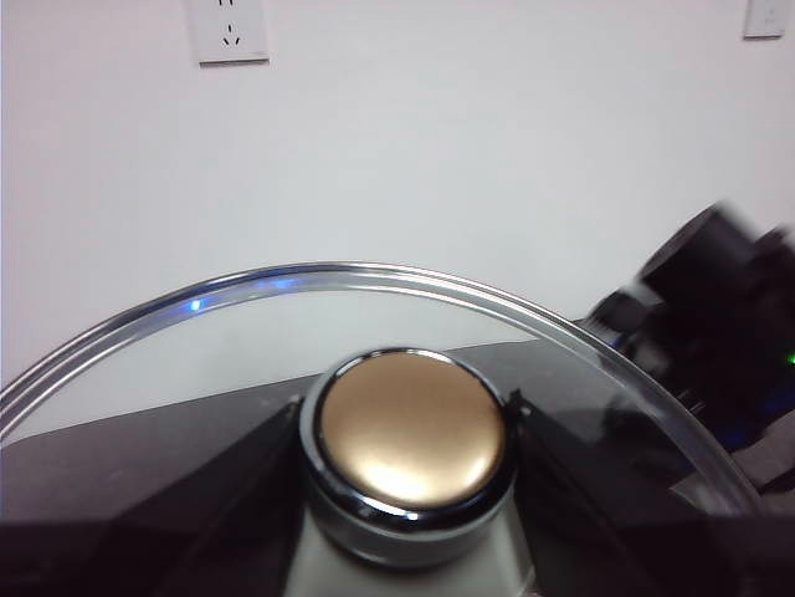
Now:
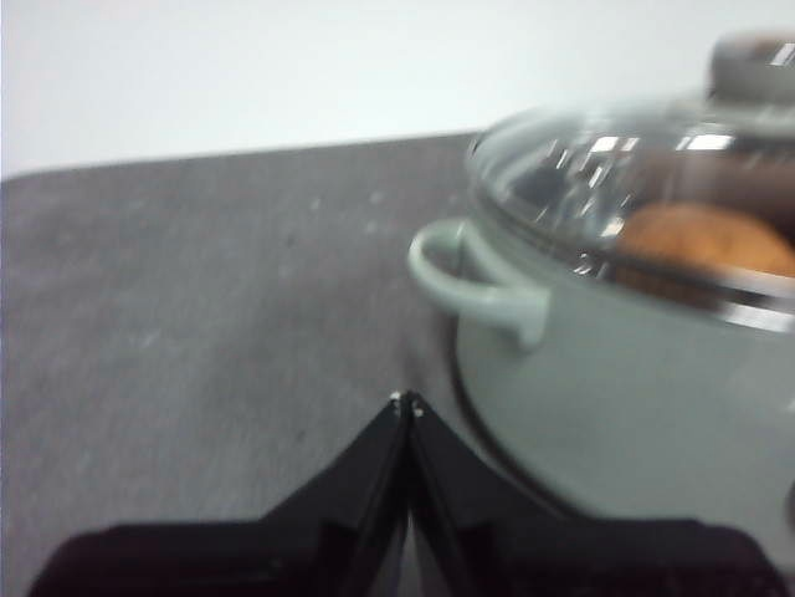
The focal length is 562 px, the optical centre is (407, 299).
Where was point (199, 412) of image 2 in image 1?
out of view
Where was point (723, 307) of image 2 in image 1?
out of view
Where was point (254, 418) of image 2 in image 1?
out of view
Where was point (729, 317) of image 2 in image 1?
out of view
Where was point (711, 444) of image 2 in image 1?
out of view
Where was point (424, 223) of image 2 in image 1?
hidden
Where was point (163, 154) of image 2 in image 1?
[132, 411]
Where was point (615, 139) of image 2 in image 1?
hidden
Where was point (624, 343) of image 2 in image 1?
out of view
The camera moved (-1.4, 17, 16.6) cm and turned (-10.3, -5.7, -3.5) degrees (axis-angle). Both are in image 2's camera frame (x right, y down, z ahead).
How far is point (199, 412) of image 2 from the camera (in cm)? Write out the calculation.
Match in image 1: out of view, so can't triangulate
Depth ≈ 33.7 cm
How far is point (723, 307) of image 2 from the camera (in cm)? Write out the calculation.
Match in image 1: out of view, so can't triangulate
Depth ≈ 17.0 cm
